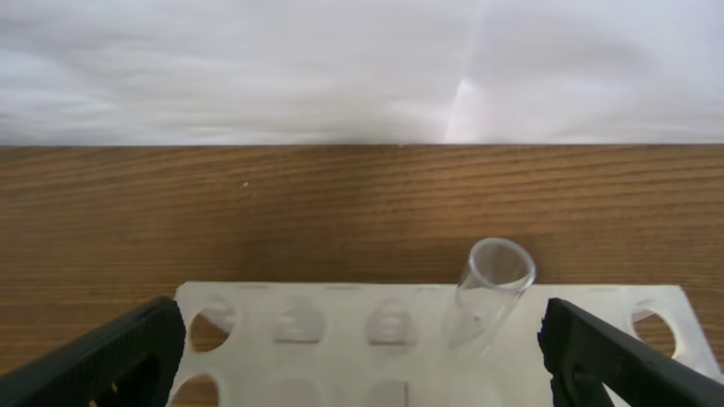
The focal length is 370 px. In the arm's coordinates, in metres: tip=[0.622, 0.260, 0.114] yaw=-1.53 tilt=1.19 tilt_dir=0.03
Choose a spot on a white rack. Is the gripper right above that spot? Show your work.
White rack: at (339, 339)
Where the gripper would land: (366, 347)
Gap right in the picture ≈ -0.009 m
Gap up in the picture ≈ 0.002 m
Picture right, in the arm's axes = (cos(yaw), sin(yaw)) = (cos(-1.53), sin(-1.53)) = (0.041, -0.999)
Picture up, in the arm's axes = (-sin(yaw), cos(yaw)) = (0.999, 0.041)
Move = gap right * picture right + gap up * picture up = -0.009 * (0.041, -0.999) + 0.002 * (0.999, 0.041) = (0.002, 0.009) m
Target = tip + move = (0.622, 0.260) + (0.002, 0.009) = (0.624, 0.269) m
Length of the move = sqrt(0.002^2 + 0.009^2) = 0.009 m
Lined up (within 0.02 m)? 0.009 < 0.02, so yes
